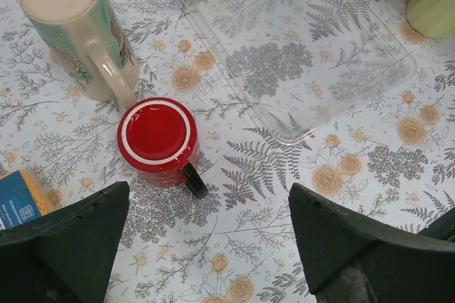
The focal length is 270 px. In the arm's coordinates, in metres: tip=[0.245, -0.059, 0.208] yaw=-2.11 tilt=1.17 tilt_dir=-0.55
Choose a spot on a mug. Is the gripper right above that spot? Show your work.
Mug: at (76, 25)
Where the gripper would land: (205, 215)
Offset right in the image ≈ -0.121 m
Offset up in the image ≈ 0.164 m
Image right, in the arm's axes = (cos(yaw), sin(yaw)) = (cos(-2.11), sin(-2.11)) = (-0.513, -0.858)
Image up, in the arm's axes = (-sin(yaw), cos(yaw)) = (0.858, -0.513)
Move = offset right × image right + offset up × image up = -0.121 × (-0.513, -0.858) + 0.164 × (0.858, -0.513) = (0.203, 0.020) m
New position = tip + move = (0.245, -0.059) + (0.203, 0.020) = (0.448, -0.039) m
Length of the move = √(0.203² + 0.020²) = 0.204 m
Lined up (within 0.02 m)? 0.204 ≥ 0.02, so no
